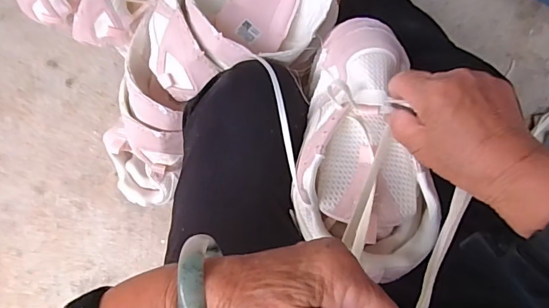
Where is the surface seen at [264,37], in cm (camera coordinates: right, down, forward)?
(-1.2, -13.8, 52.2)

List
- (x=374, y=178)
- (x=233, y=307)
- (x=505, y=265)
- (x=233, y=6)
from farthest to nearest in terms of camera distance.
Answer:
(x=233, y=6)
(x=374, y=178)
(x=505, y=265)
(x=233, y=307)

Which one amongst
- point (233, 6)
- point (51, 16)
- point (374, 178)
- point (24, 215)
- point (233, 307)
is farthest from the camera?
point (24, 215)

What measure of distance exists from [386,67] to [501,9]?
51.2 cm

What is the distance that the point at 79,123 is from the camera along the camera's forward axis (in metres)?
0.809

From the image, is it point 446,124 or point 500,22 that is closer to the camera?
point 446,124

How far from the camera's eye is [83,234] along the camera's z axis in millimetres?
804

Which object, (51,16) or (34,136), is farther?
(34,136)

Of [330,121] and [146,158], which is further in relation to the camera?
[146,158]

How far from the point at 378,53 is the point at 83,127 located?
0.613m

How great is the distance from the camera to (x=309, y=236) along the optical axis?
37.2 cm

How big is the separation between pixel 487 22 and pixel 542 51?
110mm

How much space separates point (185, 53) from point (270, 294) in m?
0.339

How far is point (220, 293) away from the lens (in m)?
0.206

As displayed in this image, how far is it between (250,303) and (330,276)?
40 mm

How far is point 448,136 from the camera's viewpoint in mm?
288

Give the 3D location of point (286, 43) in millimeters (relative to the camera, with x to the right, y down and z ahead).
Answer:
(15, -133, 527)

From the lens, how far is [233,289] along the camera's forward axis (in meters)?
0.207

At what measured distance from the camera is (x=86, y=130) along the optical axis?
81.0cm

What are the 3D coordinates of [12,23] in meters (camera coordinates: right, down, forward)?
(-0.485, -0.242, 0.811)

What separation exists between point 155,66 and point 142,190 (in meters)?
0.203

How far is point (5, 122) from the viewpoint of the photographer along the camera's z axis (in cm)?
82.8

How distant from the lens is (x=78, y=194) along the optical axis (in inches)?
31.70
